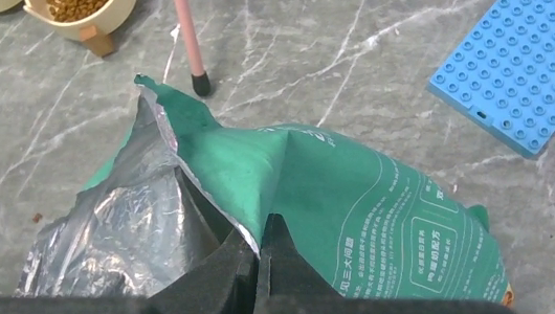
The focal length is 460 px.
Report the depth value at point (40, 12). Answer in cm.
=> 53.7
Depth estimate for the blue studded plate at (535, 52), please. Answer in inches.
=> 18.4
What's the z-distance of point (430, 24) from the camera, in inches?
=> 20.1
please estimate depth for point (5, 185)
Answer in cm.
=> 53.1
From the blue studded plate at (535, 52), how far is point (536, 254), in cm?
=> 20.5
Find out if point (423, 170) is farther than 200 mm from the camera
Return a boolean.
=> true
